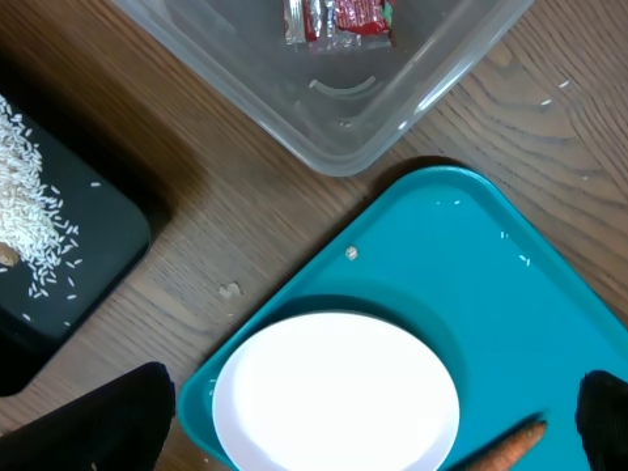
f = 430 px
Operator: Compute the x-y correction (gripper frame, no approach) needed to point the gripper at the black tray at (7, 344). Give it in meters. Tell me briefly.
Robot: Shift 0.272 m to the left and 0.136 m down.
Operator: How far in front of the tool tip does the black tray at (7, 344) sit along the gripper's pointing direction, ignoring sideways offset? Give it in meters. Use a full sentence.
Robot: To be level with the black tray at (7, 344), the gripper must still advance 0.172 m.
